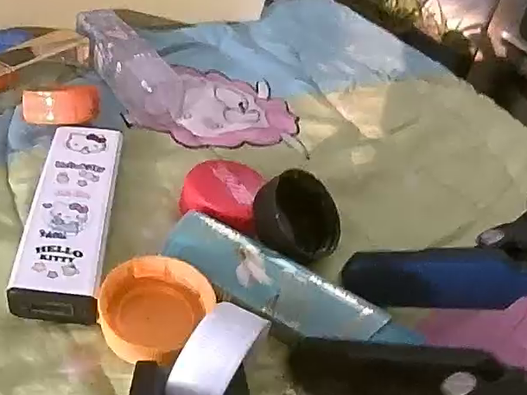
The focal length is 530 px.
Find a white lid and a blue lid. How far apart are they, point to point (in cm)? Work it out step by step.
White lid: pixel (213, 359), depth ≈ 11.0 cm
Blue lid: pixel (4, 42), depth ≈ 22.3 cm
Difference across the image ≈ 14.6 cm
Depth difference = 22.3 - 11.0 = 11.3 cm
Total distance = sqrt(difference across the image^2 + depth difference^2) = sqrt(14.6^2 + 11.3^2) = 18.5 cm
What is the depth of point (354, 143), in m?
0.23
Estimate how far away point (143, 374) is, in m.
0.11
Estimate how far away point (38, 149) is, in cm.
19.0
